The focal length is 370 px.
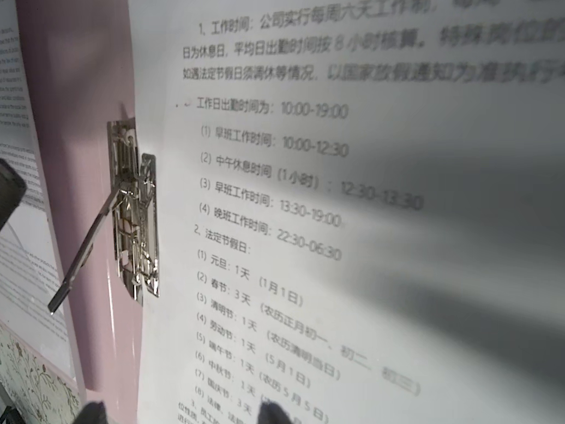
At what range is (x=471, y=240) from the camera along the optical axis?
103mm

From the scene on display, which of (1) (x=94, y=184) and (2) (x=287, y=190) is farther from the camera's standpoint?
(1) (x=94, y=184)

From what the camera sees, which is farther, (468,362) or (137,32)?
(137,32)

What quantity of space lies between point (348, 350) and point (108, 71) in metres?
0.15

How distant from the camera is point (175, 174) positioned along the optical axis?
150 millimetres

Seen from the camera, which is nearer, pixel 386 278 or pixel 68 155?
pixel 386 278

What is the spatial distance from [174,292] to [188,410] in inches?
2.46

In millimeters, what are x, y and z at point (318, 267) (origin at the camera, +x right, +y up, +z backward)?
(10, -17, -126)

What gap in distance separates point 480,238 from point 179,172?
10.2 cm

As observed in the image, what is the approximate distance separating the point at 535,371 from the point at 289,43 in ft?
0.32

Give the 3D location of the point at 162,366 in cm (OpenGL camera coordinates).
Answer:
(-6.5, -7.9, -18.9)

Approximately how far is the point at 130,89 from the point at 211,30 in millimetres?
57

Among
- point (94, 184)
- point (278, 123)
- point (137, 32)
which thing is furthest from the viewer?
point (94, 184)

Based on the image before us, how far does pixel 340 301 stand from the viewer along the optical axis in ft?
0.41

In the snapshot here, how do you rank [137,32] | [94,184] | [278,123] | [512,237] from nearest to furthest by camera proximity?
[512,237], [278,123], [137,32], [94,184]

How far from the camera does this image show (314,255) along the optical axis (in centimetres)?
12.6

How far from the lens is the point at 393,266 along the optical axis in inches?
4.49

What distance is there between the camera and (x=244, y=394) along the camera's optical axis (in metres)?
0.16

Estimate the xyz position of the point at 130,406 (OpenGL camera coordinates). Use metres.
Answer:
(-0.102, -0.124, -0.230)

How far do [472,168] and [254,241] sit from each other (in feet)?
0.22

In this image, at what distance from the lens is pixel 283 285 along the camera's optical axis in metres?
0.13

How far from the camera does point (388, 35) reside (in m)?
0.10

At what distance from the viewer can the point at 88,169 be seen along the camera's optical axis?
0.19 m
